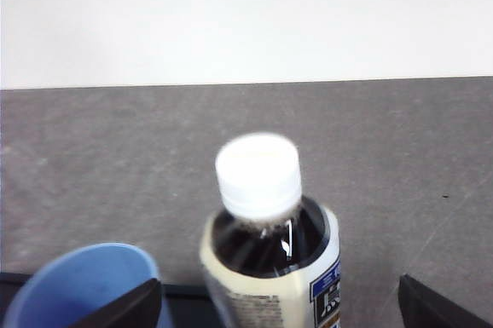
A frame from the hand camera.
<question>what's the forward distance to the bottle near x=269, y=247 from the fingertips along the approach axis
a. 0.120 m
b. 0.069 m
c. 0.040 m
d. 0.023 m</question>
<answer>d. 0.023 m</answer>
